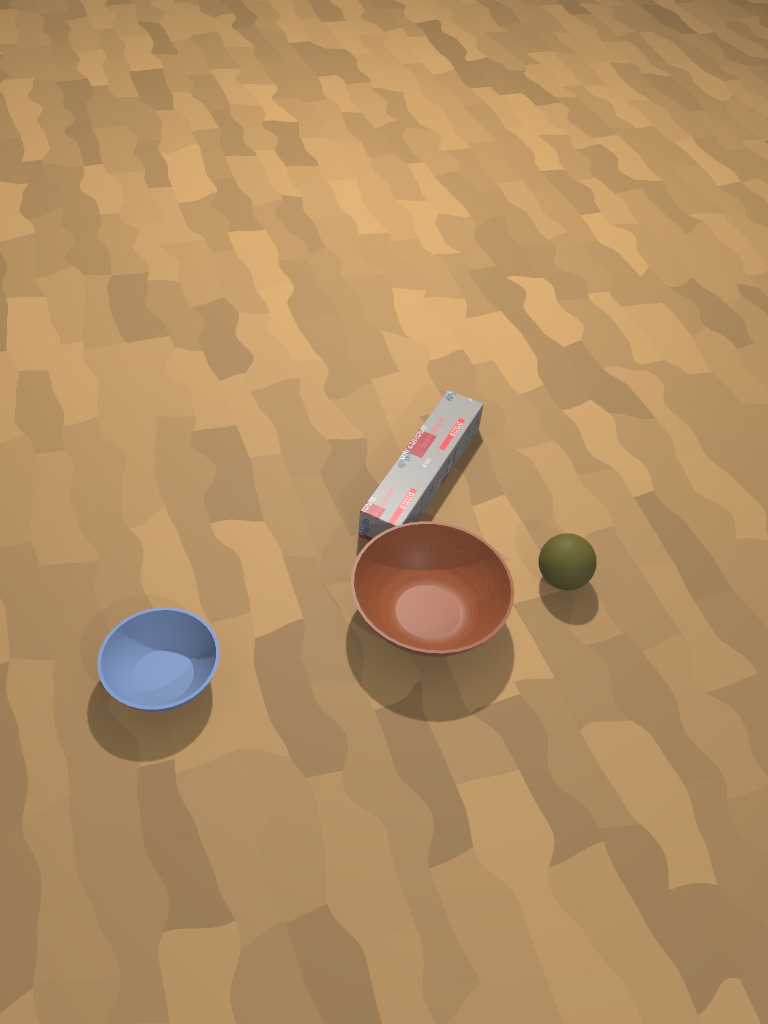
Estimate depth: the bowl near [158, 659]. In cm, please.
85.0
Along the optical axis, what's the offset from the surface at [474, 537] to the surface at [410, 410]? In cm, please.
18.6
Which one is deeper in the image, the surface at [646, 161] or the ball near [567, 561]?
surface at [646, 161]
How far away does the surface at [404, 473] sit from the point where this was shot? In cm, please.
97.5
